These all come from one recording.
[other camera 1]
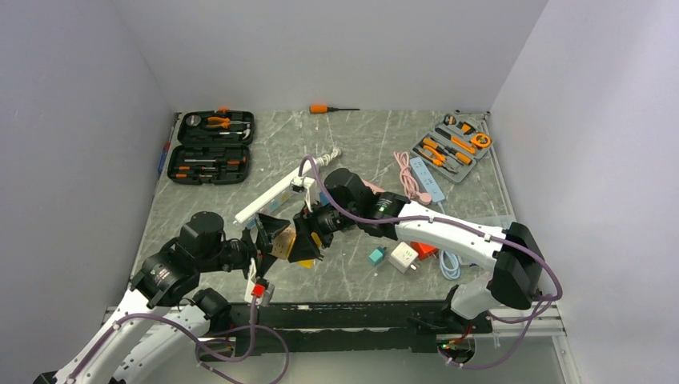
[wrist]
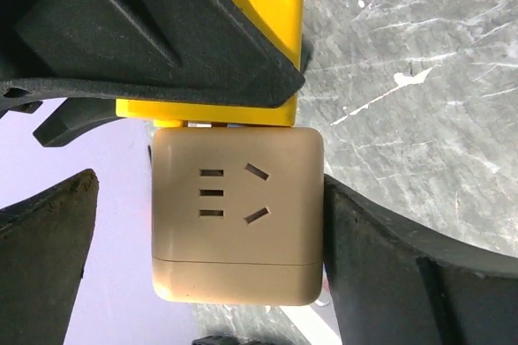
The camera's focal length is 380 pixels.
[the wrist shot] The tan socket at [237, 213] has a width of 54 millimeters.
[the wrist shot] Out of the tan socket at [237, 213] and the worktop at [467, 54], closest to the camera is the tan socket.
